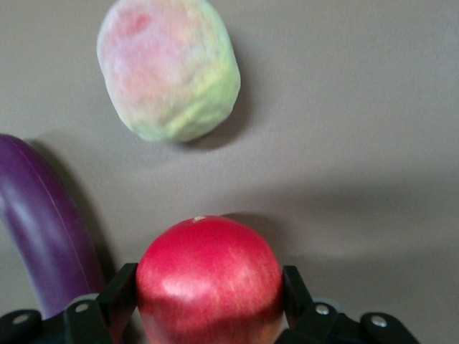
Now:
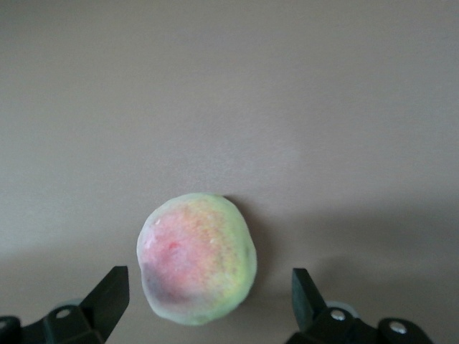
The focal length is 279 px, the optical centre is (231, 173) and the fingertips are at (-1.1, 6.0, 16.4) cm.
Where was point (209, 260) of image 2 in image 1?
[186, 31]
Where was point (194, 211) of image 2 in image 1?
out of view
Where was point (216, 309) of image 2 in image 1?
[196, 102]
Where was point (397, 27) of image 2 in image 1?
out of view
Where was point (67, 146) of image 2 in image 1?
out of view
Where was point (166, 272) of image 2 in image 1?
[134, 49]
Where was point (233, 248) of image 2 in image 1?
[215, 28]
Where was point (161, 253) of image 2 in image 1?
[127, 31]
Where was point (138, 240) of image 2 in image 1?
[98, 36]
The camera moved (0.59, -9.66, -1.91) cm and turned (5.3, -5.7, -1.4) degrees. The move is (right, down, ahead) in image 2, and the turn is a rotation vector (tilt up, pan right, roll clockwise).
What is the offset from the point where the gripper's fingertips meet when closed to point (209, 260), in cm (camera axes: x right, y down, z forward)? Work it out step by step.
Same point in image 1: (186, 31)
Lens distortion: small
Corrected for the turn = (186, 31) rotated by (-5.3, 5.7, 1.4) degrees = (218, 63)
Shift in y = 63 − 260 = -197 px
Pixels from centre = 63 − 173 = -110 px
Depth = (focal length × move down − pixels from centre × move ahead) ÷ shift = (279 × (-9.66) − (-110) × (-1.91)) ÷ (-197) = (-2695.14 − 210.1) ÷ (-197) = -2905.24 ÷ (-197) = 14.7 cm
Right of the camera = (x − centre x) × depth ÷ focal length = (209 − 231) × 14.7 ÷ 279 = -1.2 cm
Down from the camera = (y − centre y) × depth ÷ focal length = (260 − 173) × 14.7 ÷ 279 = 4.6 cm
Offset = (right, down, depth) − fingertips = (-1.2, 4.6, 14.7) − (-1.1, 6.0, 16.4) = (-0.1, -1.4, -1.7) cm
If I closed now, would that point be between the fingertips? maybe
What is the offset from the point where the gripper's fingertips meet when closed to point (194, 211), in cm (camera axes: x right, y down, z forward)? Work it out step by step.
Same point in image 1: out of view, so can't triangulate
Estimated depth ≈ 15.7 cm
Right of the camera = (x − centre x) × depth ÷ focal length = (194 − 231) × 15.7 ÷ 279 = -2.1 cm
Down from the camera = (y − centre y) × depth ÷ focal length = (211 − 173) × 15.7 ÷ 279 = 2.1 cm
Offset = (right, down, depth) − fingertips = (-2.1, 2.1, 15.7) − (-1.1, 6.0, 16.4) = (-1.0, -3.9, -0.7) cm
If I closed now, would that point be between the fingertips? no
